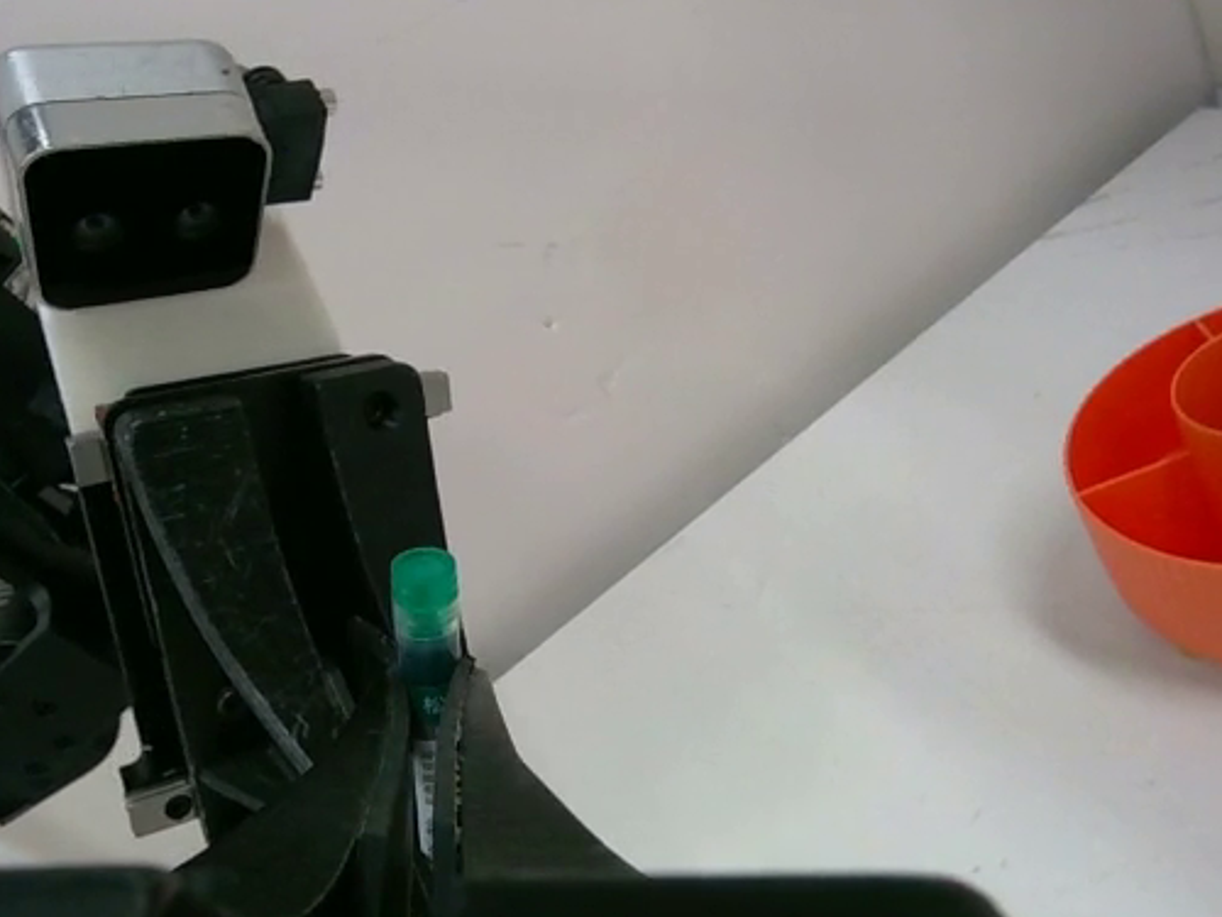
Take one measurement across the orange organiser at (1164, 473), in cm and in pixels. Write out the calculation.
True size ≈ 13.0 cm
Edge pixels: (1157, 341), (1157, 629)
Apparent size = 629 − 341 = 288 px
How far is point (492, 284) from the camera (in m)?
0.623
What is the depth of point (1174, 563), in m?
0.364
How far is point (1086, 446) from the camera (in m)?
0.423
